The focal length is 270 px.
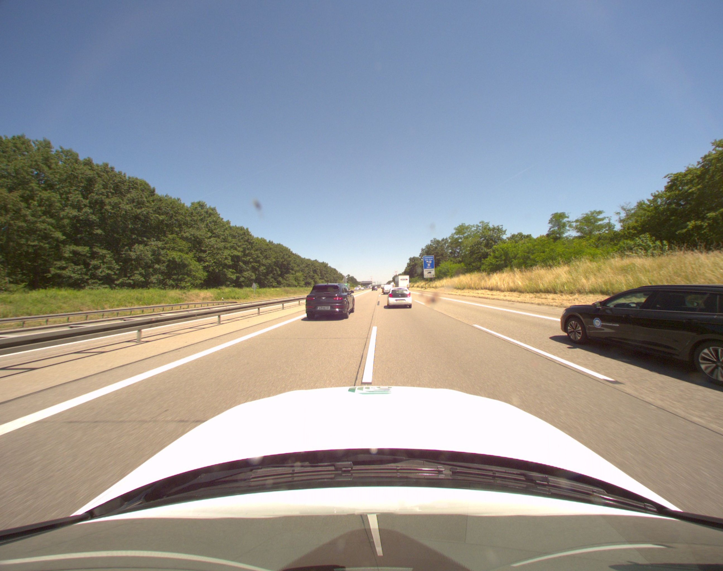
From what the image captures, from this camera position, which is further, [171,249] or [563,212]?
[171,249]

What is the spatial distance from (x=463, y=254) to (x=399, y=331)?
5827cm

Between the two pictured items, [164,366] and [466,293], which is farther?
[466,293]

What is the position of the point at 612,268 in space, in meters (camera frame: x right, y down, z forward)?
(15.62, -0.94, 17.17)

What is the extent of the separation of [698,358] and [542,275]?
22.9 meters

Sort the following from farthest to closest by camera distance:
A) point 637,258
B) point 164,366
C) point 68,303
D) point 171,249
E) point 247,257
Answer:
point 247,257
point 171,249
point 68,303
point 637,258
point 164,366

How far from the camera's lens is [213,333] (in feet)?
30.6

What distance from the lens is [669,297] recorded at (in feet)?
15.7

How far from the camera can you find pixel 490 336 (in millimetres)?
7707

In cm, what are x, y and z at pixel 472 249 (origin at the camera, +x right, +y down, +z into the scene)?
(2177, -692, 5582)

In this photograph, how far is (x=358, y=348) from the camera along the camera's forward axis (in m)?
6.52

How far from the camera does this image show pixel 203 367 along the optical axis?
17.2 feet

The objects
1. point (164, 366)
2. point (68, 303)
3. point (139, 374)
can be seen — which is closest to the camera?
point (139, 374)

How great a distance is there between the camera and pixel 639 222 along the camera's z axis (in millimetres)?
23766

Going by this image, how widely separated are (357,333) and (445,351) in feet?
10.7

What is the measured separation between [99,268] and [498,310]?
48398 millimetres

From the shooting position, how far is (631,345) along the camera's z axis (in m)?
5.21

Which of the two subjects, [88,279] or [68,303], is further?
[88,279]

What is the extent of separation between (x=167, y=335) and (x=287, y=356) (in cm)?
608

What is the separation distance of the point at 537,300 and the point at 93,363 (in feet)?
75.2

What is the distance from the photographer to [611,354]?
549 cm

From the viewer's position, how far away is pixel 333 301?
10379 mm

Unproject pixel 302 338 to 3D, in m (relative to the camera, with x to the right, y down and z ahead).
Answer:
(-1.92, 1.60, 8.04)
